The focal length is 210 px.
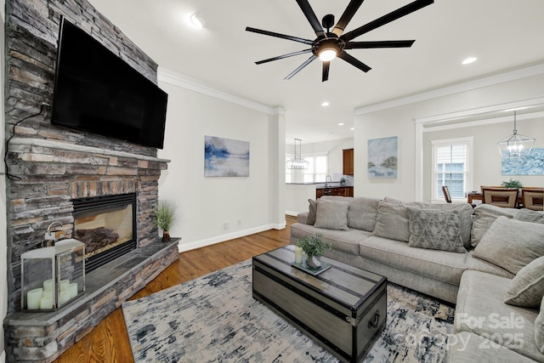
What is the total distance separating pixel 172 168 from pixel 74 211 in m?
1.47

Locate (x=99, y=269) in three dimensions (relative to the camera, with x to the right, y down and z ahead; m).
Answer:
(-1.75, 0.88, 2.14)

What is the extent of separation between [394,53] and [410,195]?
2592 millimetres

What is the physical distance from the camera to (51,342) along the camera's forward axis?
142 centimetres

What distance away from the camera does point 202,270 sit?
2.79 metres

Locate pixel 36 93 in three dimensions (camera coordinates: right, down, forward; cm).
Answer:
(-178, -66, 160)

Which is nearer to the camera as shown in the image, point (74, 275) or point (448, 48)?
point (74, 275)

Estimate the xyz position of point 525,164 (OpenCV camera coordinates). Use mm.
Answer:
(5771, -387, 4812)

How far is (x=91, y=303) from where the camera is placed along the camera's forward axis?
5.64ft

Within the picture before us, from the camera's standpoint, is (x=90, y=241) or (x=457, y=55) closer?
(x=90, y=241)

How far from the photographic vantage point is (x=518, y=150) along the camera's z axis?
14.1 feet

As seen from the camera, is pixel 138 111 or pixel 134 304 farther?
pixel 138 111

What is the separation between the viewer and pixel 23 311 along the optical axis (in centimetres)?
146

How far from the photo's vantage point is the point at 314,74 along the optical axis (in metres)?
3.22

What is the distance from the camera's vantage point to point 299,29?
2.28m

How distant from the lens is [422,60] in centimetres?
284

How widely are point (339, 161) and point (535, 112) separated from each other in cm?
496

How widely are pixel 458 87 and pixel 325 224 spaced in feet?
10.6

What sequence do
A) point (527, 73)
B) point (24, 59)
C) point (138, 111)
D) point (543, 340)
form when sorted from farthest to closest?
point (527, 73) → point (138, 111) → point (24, 59) → point (543, 340)

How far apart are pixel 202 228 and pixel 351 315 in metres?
2.92

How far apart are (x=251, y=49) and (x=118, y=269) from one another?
2.88 metres

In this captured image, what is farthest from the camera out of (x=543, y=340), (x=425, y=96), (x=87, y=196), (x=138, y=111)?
(x=425, y=96)

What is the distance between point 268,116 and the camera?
190 inches
